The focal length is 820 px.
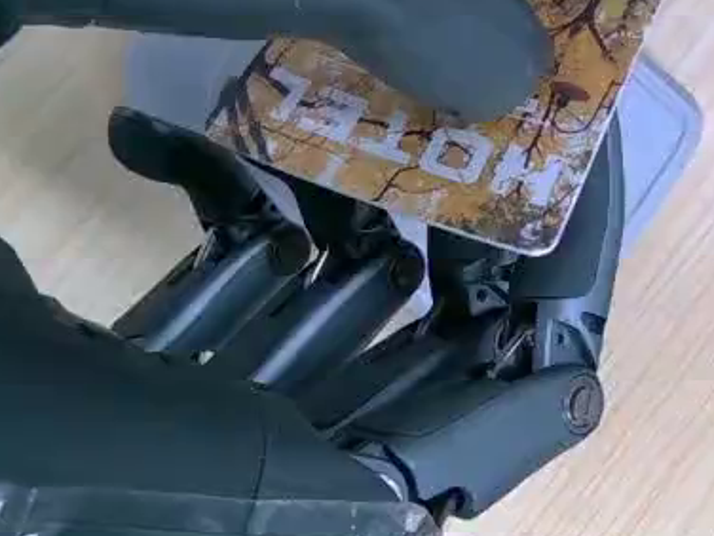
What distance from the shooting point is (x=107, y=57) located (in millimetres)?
214

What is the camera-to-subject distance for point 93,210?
0.219 m

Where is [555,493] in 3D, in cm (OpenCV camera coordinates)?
(5.9, 6.6, 24.1)

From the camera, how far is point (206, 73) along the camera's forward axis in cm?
21.2

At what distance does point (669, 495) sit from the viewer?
24.4 cm

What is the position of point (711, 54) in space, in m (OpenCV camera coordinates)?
(0.103, -0.062, 0.223)

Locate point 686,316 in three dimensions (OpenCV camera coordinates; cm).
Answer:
(9.9, 1.5, 23.6)

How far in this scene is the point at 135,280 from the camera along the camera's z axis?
0.223 metres

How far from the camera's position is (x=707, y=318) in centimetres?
23.6

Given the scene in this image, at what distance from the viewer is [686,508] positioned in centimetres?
24.5

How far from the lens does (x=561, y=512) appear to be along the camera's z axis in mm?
242

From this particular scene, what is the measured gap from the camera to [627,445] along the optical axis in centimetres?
24.1
